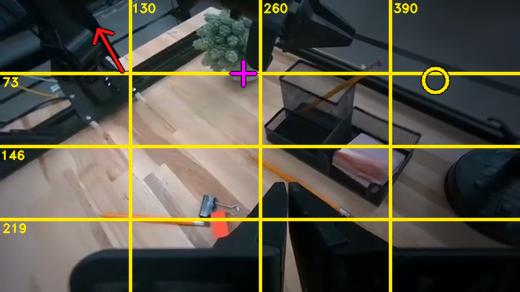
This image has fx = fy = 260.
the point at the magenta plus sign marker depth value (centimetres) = 51.6
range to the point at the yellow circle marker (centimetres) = 166.5
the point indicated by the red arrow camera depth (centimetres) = 76.2
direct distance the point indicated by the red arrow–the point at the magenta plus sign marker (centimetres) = 54.6
